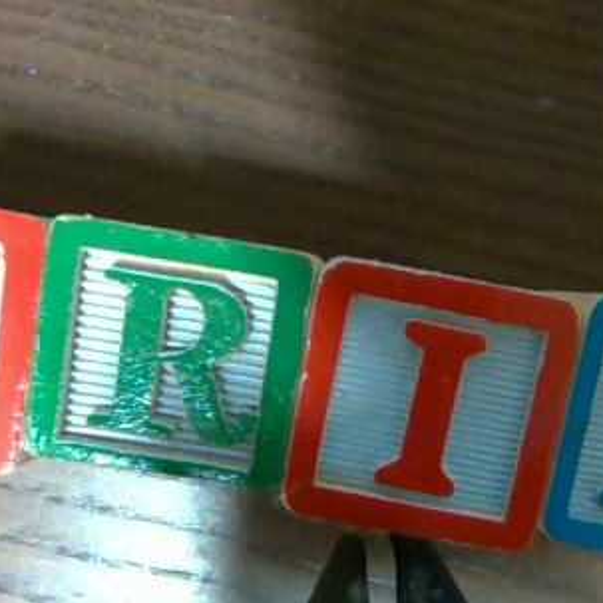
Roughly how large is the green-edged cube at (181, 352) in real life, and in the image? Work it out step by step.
Physical size: about 2.9 cm
Edges: (38, 332), (298, 370)
Apparent size = sqrt((298 - 38)^2 + (370 - 332)^2) = 263 px
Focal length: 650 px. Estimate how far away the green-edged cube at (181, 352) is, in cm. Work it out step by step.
Distance = focal length * physical size / apparent size = 650 * 2.9 / 263 = 7.2 cm
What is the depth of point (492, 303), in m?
0.073
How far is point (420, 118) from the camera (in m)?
0.100
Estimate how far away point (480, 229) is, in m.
0.102
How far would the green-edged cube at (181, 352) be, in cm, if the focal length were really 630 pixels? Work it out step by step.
Distance = focal length * physical size / apparent size = 630 * 2.9 / 263 = 6.9 cm
